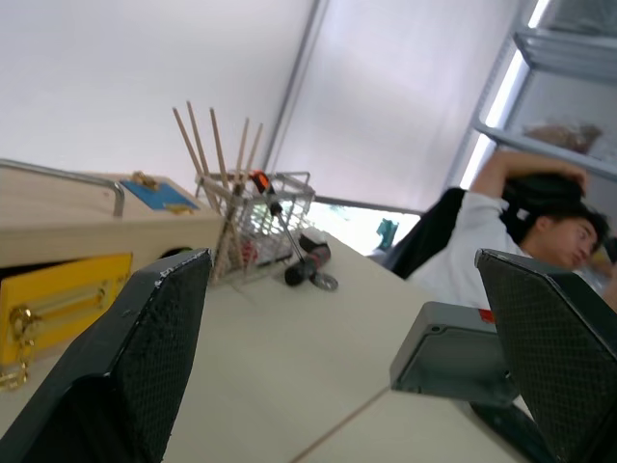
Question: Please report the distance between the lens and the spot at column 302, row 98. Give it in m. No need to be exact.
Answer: 1.14

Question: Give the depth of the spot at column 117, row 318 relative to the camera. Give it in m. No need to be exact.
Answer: 0.06

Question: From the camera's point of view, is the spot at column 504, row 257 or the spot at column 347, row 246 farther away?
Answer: spot at column 347, row 246

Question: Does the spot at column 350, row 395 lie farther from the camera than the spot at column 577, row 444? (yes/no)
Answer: Yes

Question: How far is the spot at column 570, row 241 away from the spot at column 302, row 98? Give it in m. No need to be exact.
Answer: 0.82

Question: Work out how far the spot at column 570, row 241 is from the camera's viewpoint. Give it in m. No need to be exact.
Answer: 0.93

